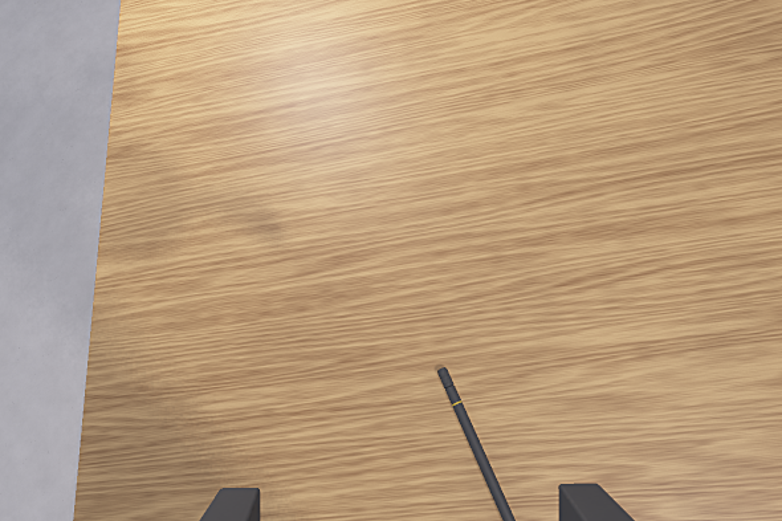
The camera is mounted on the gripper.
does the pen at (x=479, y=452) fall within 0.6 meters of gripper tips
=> Yep
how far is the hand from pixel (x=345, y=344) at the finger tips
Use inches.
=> 12.4 inches
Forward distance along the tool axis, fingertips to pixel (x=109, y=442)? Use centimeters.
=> 32.0 centimeters
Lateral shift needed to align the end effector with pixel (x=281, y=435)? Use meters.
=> Left: 0.070 meters
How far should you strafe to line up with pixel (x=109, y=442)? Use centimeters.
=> Left: 20.9 centimeters
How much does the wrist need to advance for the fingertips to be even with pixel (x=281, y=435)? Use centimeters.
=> 29.6 centimeters
